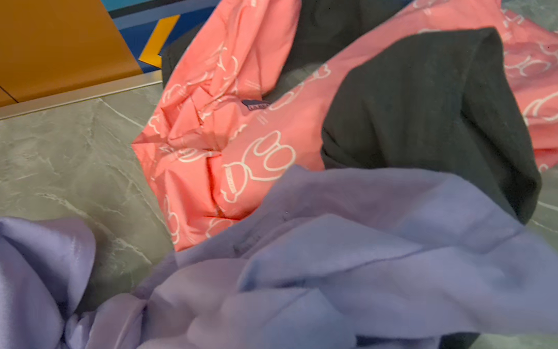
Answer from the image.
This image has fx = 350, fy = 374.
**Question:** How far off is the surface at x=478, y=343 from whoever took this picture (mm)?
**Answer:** 294 millimeters.

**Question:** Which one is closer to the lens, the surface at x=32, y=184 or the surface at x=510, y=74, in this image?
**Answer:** The surface at x=510, y=74.

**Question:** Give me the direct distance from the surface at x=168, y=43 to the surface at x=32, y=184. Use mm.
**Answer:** 242 millimeters.

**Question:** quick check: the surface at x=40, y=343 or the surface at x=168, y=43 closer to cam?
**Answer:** The surface at x=40, y=343.

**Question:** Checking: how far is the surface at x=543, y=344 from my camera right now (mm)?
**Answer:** 291 millimeters.

